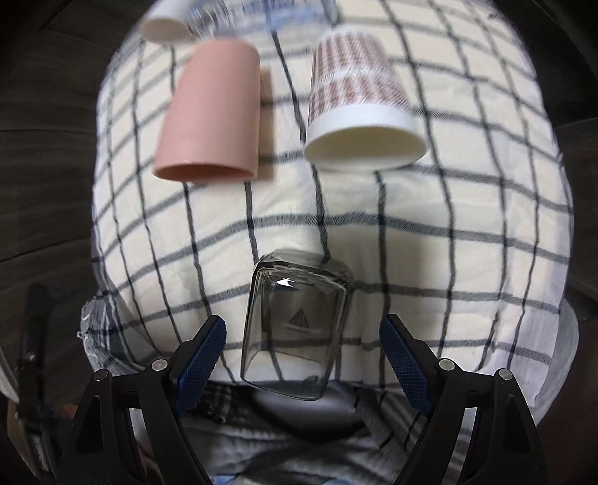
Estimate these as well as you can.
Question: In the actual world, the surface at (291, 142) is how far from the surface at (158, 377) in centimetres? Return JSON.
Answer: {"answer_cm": 17.1}

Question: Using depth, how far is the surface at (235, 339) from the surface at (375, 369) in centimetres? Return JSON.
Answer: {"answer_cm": 13.7}

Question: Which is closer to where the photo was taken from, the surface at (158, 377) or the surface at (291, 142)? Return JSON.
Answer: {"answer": "surface at (158, 377)"}

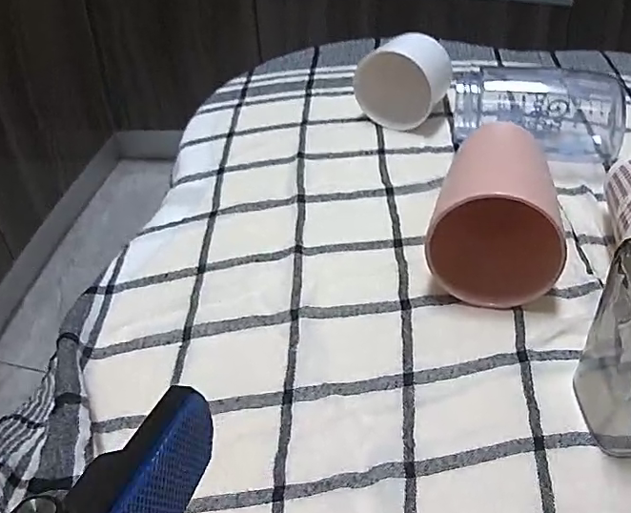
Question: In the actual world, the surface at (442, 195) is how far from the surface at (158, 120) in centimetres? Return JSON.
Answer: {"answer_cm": 110.9}

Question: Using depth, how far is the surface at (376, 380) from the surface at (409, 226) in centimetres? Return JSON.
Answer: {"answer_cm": 12.4}

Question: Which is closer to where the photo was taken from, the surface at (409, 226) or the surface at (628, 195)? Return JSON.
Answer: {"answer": "surface at (628, 195)"}

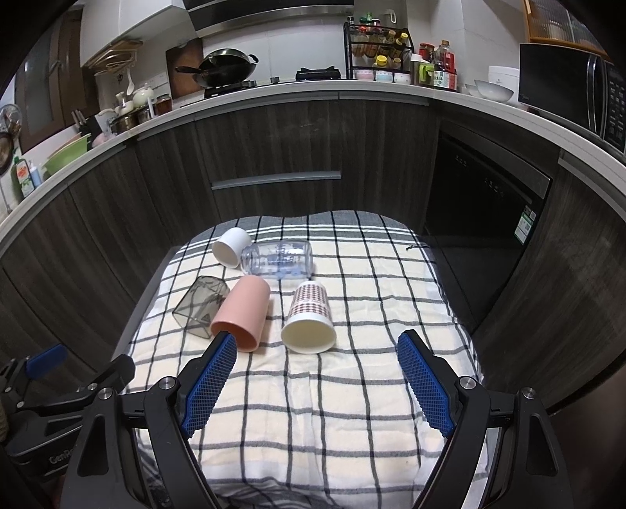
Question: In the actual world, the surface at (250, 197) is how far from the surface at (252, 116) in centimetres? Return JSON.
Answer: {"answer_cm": 38.2}

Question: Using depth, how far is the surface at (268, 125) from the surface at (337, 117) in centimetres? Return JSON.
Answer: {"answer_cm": 27.2}

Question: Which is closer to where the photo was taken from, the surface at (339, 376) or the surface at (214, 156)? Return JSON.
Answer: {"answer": "surface at (339, 376)"}

